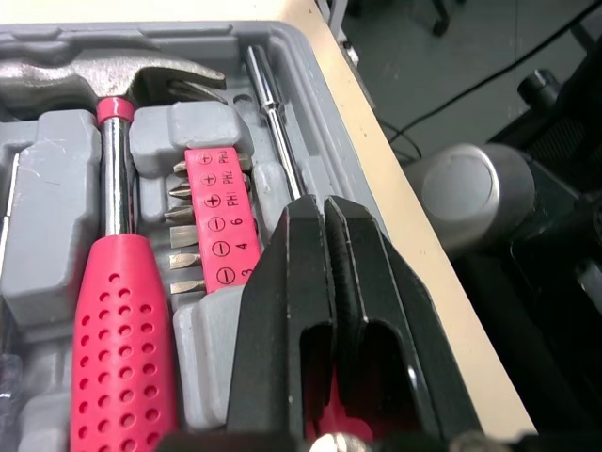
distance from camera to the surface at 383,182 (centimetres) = 15.2
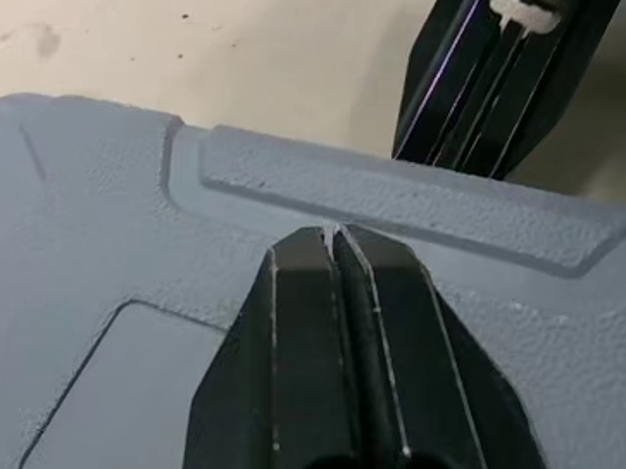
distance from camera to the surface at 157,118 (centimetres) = 13.3
